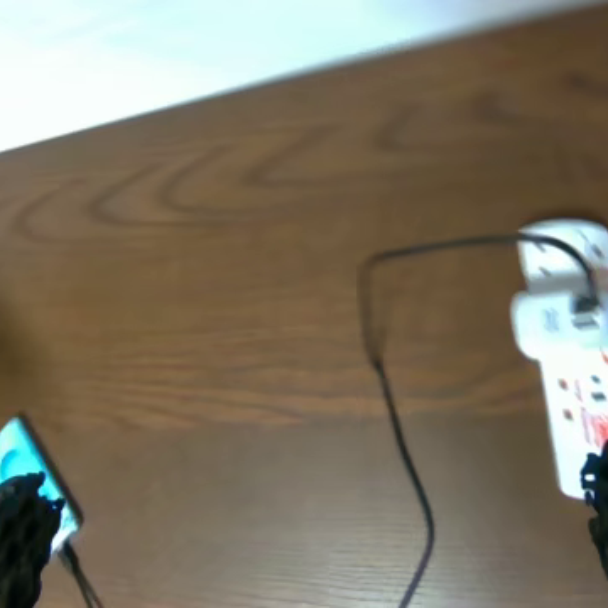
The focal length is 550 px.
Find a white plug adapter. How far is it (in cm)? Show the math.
Position in the image: (551, 328)
Edges: (563, 290), (566, 351)
Size in pixels = √((566 − 563)² + (351 − 290)²) = 61 px
Real size ≈ 4.3 cm
Depth = focal length × real size ÷ size in pixels = 550 × 4.3 ÷ 61 = 38.8 cm
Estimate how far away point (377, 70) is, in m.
0.538
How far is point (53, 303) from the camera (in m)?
0.621
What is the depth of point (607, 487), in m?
0.084
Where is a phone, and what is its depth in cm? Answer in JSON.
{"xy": [10, 456], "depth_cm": 59.2}
